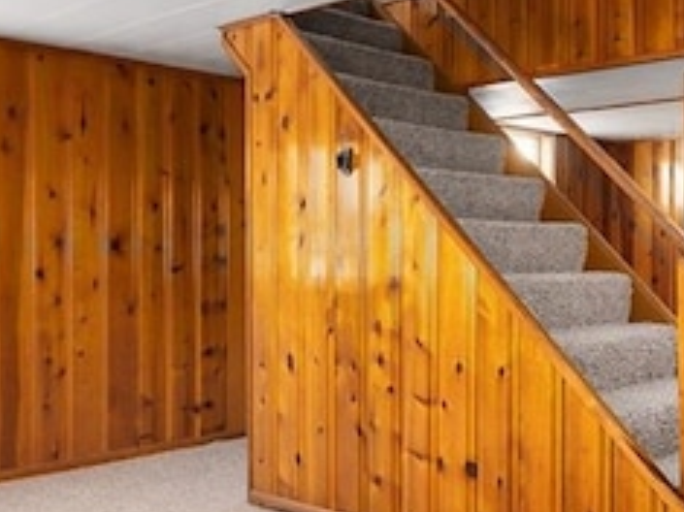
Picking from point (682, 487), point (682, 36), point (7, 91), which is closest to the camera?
point (682, 487)

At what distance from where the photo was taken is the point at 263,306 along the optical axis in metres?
4.22

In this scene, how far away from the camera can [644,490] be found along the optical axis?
8.69ft

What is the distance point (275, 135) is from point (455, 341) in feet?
4.64

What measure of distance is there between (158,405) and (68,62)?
6.40 ft

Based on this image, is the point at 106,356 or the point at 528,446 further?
the point at 106,356

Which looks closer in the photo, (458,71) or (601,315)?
(601,315)

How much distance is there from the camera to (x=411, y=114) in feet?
13.7

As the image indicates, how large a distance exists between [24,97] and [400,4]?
78.1 inches

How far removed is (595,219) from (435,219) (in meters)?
5.34

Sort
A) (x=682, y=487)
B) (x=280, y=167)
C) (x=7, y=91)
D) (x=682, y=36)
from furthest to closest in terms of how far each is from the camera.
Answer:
1. (x=7, y=91)
2. (x=280, y=167)
3. (x=682, y=36)
4. (x=682, y=487)

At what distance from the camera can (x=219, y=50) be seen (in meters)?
5.03

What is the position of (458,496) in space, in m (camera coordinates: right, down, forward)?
(0.43, 0.87, 3.25)

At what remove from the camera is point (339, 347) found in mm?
3794

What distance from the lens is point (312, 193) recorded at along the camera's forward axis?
3.93 m

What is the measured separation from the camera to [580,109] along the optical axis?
5.66 m

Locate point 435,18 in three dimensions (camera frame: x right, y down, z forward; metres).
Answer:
(0.49, -1.21, 4.55)

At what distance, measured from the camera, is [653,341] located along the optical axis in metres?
3.42

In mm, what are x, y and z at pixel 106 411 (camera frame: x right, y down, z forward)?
(-1238, 842, 5193)

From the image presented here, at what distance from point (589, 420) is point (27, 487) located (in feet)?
9.93

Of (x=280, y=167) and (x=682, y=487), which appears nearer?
(x=682, y=487)

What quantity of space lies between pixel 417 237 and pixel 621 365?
0.91 metres

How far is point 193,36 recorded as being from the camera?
15.4 ft
